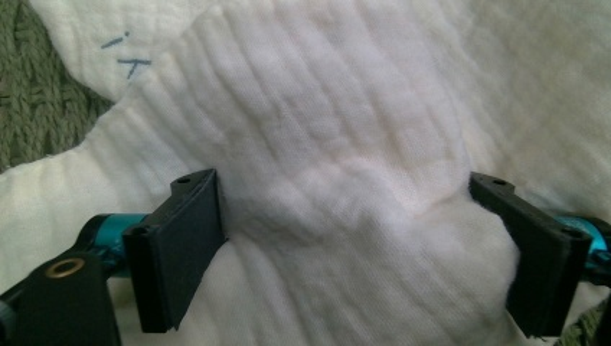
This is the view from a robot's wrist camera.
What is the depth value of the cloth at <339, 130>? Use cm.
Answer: Around 9.5 centimetres
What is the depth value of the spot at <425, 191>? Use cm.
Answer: Around 9.3 centimetres
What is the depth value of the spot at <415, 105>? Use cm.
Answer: Around 9.6 centimetres
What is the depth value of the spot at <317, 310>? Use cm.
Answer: Around 8.5 centimetres
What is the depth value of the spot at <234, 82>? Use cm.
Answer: Around 9.7 centimetres
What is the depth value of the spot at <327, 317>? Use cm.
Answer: Around 8.3 centimetres
